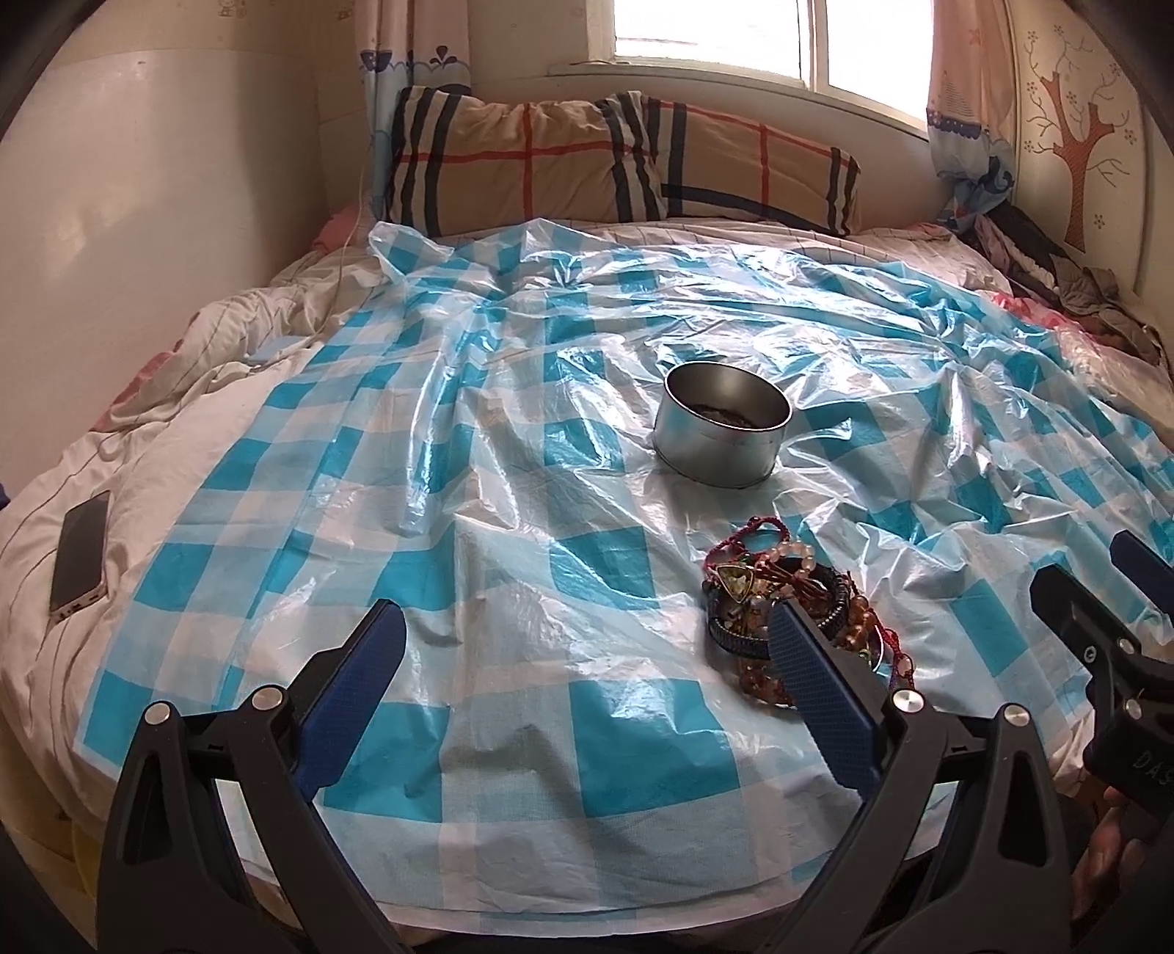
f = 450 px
How wide must the gripper open to fit around the open round tin located at (722,434)?
Answer:
0.091m
Depth estimate for the open round tin located at (722,434), please.
Answer:
0.286m
